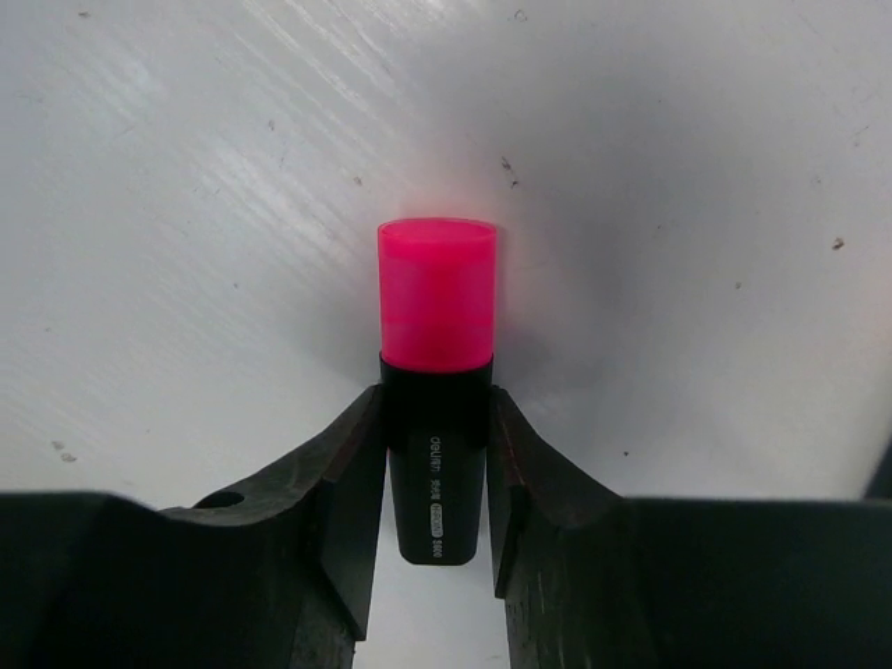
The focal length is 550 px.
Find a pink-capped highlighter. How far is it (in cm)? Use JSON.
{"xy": [435, 261], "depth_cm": 11.3}
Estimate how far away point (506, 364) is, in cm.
14.3
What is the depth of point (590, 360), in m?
0.141
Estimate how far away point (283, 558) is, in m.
0.055
